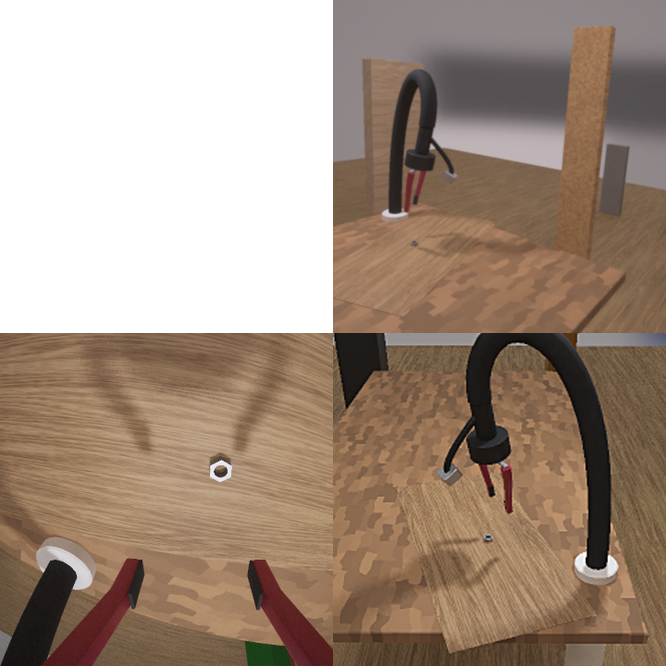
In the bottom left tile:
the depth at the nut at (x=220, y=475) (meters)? About 0.212 m.
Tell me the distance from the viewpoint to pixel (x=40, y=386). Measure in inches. About 7.3 in.
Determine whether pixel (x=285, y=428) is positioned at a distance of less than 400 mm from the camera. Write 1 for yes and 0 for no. 1
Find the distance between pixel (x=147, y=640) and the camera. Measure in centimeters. About 206.4 cm.
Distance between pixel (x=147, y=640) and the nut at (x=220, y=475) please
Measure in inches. About 93.1 in.
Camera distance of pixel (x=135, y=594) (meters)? About 0.118 m.
